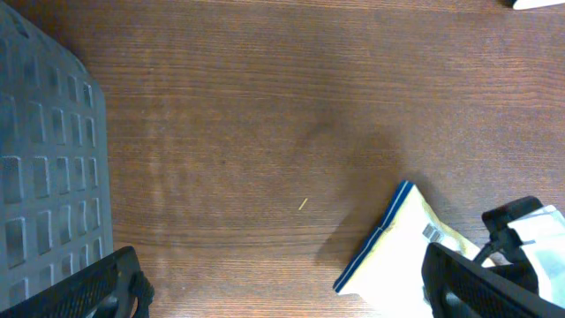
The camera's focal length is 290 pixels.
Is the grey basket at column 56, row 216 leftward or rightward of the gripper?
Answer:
left
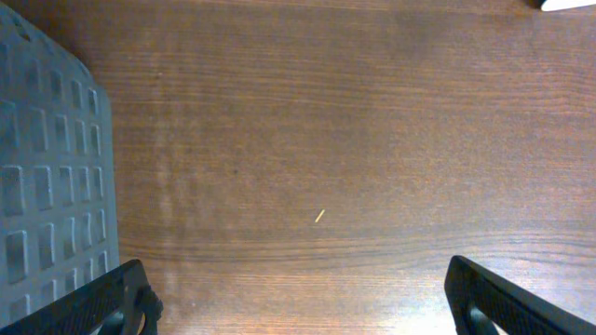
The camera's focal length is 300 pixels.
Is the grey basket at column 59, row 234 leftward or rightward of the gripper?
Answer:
left
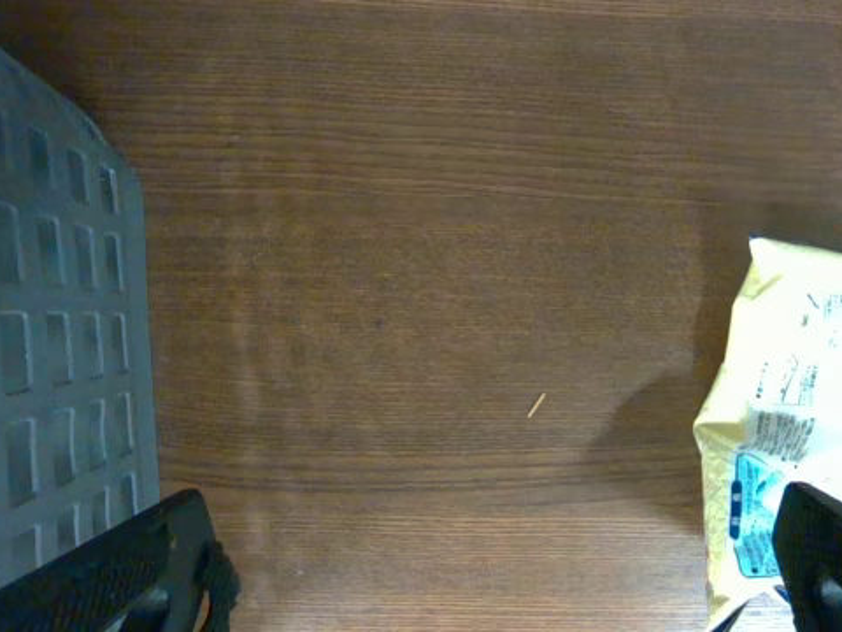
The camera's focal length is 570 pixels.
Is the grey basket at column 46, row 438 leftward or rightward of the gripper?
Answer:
left
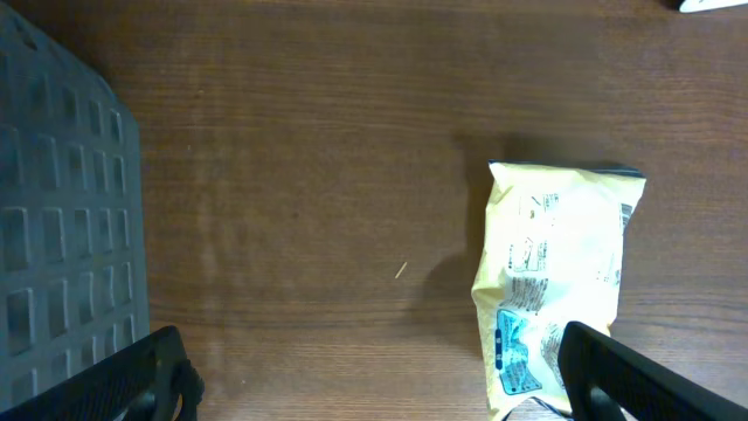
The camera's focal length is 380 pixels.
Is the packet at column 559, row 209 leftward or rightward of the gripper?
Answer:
right
